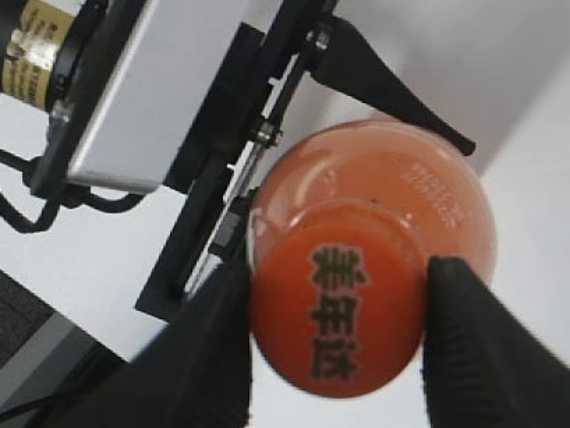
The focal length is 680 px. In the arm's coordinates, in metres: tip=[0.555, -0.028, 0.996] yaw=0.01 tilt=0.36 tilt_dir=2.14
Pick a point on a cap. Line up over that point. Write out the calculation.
Cap: pixel (337, 314)
Where the gripper would land: (340, 314)
Offset right in the image ≈ 0.001 m
Offset up in the image ≈ 0.003 m
Image right, in the arm's axes = (cos(yaw), sin(yaw)) = (cos(0.01), sin(0.01)) = (1.000, 0.010)
Image up, in the arm's axes = (-sin(yaw), cos(yaw)) = (-0.010, 1.000)
Move = offset right * image right + offset up * image up = 0.001 * (1.000, 0.010) + 0.003 * (-0.010, 1.000) = (0.001, 0.003) m
New position = tip + move = (0.555, -0.028) + (0.001, 0.003) = (0.556, -0.025) m
Distance to move = sqrt(0.001^2 + 0.003^2) = 0.003 m
Lined up to begin with (within 0.02 m)? 0.003 < 0.02, so yes
